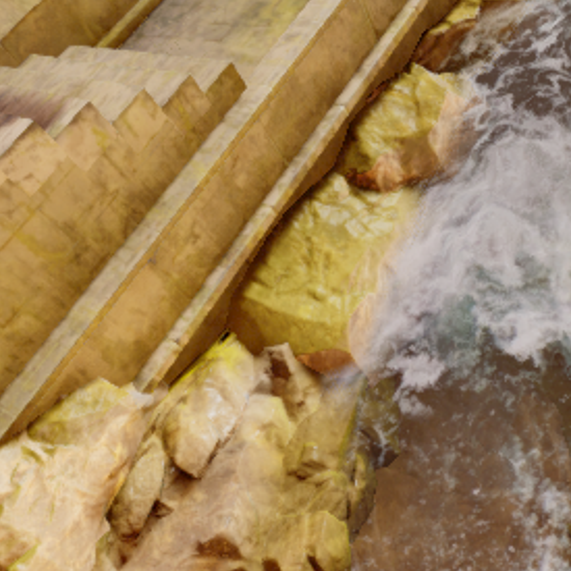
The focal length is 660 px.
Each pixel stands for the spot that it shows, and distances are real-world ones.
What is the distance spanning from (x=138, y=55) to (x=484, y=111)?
133 inches

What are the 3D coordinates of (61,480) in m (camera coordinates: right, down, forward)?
(-1.39, 1.24, 4.48)

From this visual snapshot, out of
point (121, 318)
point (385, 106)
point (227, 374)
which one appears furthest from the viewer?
point (385, 106)

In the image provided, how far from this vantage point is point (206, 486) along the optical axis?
476 cm

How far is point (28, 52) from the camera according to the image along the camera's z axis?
20.9ft

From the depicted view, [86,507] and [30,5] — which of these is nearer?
[86,507]

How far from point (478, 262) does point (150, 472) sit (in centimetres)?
334

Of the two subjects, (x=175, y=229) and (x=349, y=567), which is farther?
(x=175, y=229)

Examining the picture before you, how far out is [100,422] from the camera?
4.67 m

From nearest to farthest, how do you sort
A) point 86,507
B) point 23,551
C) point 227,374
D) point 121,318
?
point 23,551 < point 86,507 < point 121,318 < point 227,374

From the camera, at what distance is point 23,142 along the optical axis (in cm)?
423

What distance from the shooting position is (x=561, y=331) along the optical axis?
5059 mm

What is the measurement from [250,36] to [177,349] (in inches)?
111

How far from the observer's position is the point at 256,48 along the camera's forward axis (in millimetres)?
5715

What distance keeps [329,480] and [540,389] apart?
177cm

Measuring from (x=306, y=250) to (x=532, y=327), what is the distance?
1.98 meters

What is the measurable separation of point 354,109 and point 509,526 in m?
3.81

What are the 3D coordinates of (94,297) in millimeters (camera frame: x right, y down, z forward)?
(-1252, 81, 4713)

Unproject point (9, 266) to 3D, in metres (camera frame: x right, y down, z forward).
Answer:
(-1.67, -0.12, 4.37)

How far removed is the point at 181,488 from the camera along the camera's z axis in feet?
15.9

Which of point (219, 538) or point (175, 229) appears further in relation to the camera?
point (175, 229)

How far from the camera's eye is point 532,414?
4.85m

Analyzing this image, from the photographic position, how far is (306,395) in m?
5.16
